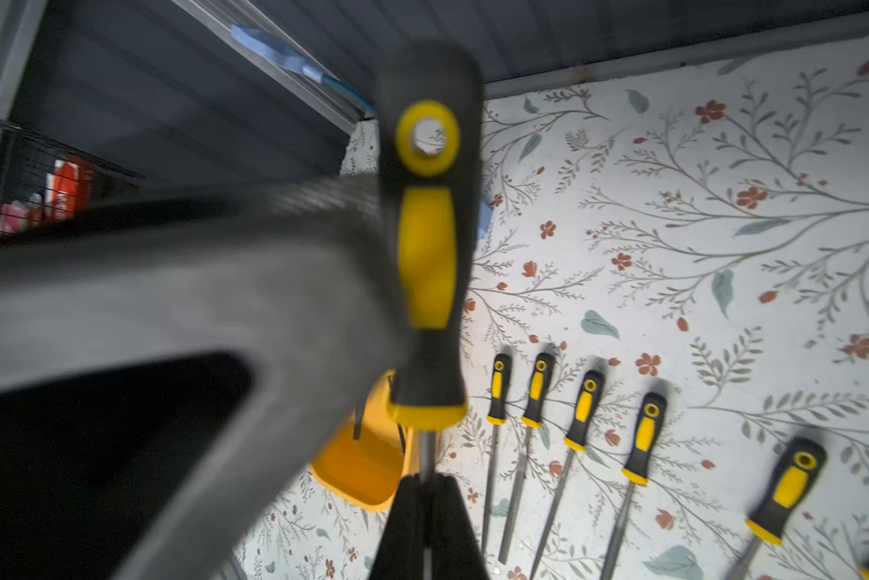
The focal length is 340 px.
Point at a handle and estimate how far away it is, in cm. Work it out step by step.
Position in the image: (804, 454)
Opposite edges: (760, 538), (812, 441)
Apparent size = sqrt((812 - 760)**2 + (538 - 441)**2) = 110 px
Physical size ~ 6.4 cm
Distance from the camera = focal length * physical size / apparent size = 340 * 6.4 / 110 = 19.8 cm
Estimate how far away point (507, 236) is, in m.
0.376
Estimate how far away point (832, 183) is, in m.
0.228
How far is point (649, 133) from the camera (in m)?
0.307
